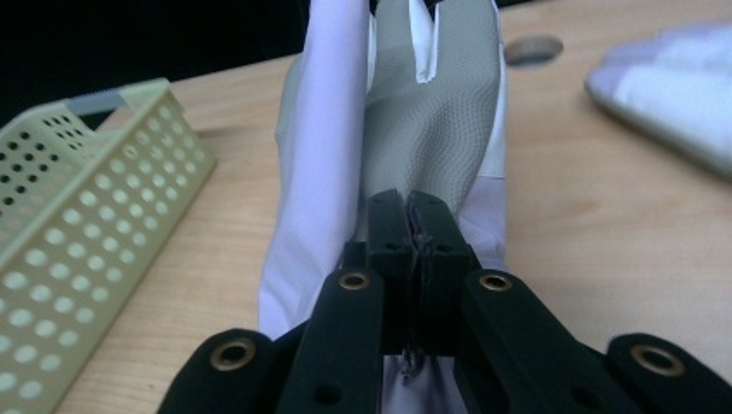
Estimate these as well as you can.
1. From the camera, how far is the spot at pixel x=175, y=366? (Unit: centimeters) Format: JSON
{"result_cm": 22.0}
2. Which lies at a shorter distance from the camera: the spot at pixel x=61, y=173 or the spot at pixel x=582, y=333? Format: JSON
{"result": "spot at pixel x=582, y=333"}
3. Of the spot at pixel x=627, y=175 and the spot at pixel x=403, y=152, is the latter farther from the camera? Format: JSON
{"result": false}
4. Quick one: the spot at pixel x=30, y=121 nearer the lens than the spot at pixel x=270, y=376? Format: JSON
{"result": false}
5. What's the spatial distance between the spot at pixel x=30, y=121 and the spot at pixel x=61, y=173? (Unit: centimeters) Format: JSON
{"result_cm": 5.6}
